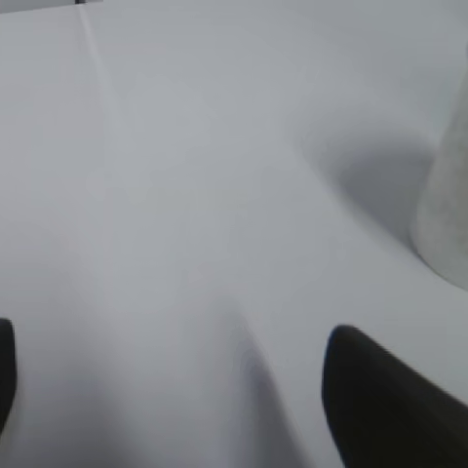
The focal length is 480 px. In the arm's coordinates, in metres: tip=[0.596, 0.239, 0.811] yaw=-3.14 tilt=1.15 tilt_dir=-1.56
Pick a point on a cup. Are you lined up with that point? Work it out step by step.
Cup: at (453, 219)
Spot straight below the gripper: (175, 415)
Offset right in the image ≈ 0.098 m
Offset up in the image ≈ 0.059 m
Image right, in the arm's axes = (cos(yaw), sin(yaw)) = (cos(-3.14), sin(-3.14)) = (-1.000, -0.002)
Image up, in the arm's axes = (-sin(yaw), cos(yaw)) = (0.002, -1.000)
Move = offset right × image right + offset up × image up = 0.098 × (-1.000, -0.002) + 0.059 × (0.002, -1.000) = (-0.098, -0.059) m
Goal = tip + move = (0.596, 0.239) + (-0.098, -0.059) = (0.498, 0.180) m
Length of the move = √((-0.098)² + (-0.059)²) = 0.114 m
Lined up (within 0.02 m)? 0.114 ≥ 0.02, so no
